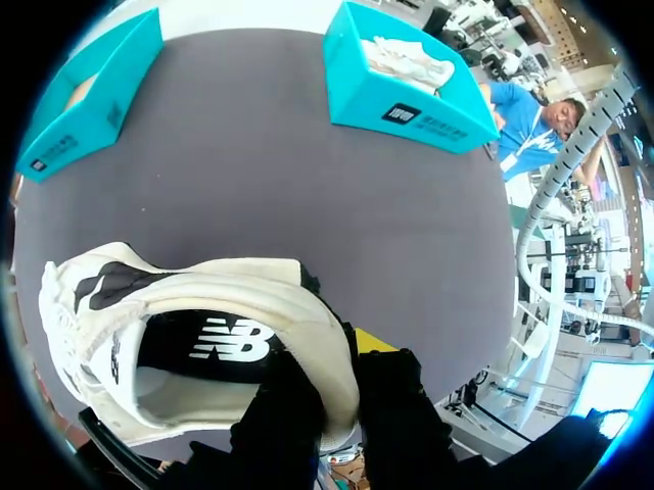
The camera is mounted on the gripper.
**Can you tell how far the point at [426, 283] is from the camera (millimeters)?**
It's 400 mm away.

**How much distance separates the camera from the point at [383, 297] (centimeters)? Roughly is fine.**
36 cm from the camera.

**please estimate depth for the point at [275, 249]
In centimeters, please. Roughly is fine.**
Roughly 29 cm.

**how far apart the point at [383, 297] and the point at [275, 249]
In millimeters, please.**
~196 mm

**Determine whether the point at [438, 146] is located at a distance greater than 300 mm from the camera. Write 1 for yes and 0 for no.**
1

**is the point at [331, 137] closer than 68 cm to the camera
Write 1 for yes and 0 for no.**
1

